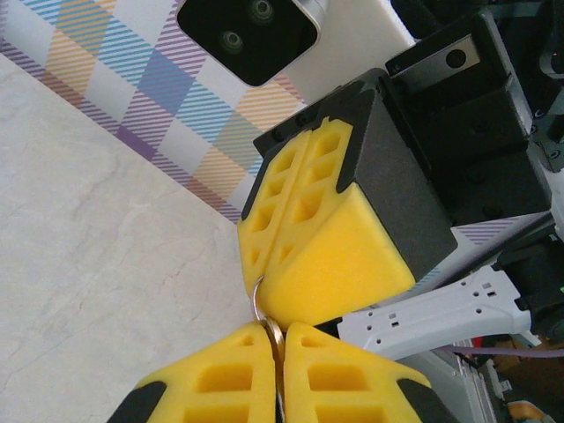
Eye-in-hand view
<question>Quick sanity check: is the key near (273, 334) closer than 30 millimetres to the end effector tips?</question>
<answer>yes</answer>
